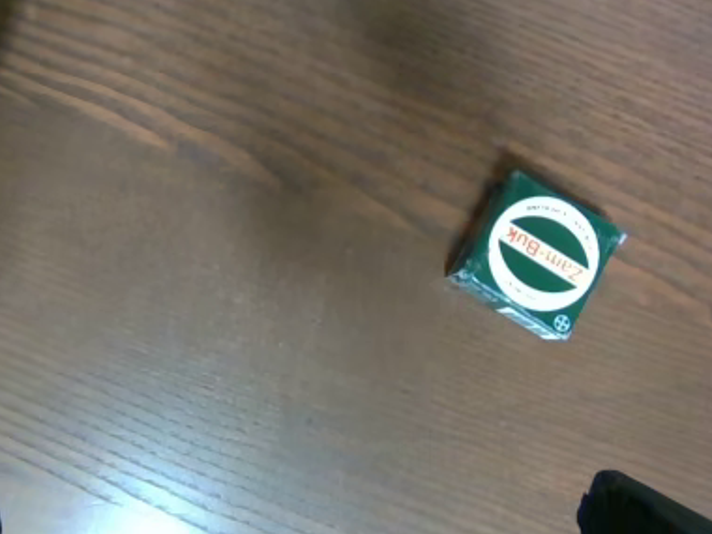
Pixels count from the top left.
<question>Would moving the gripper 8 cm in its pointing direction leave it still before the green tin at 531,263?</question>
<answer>Yes.</answer>
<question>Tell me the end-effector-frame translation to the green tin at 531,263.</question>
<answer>The gripper should go 12.1 cm right, 4.5 cm down and 20.2 cm forward.</answer>
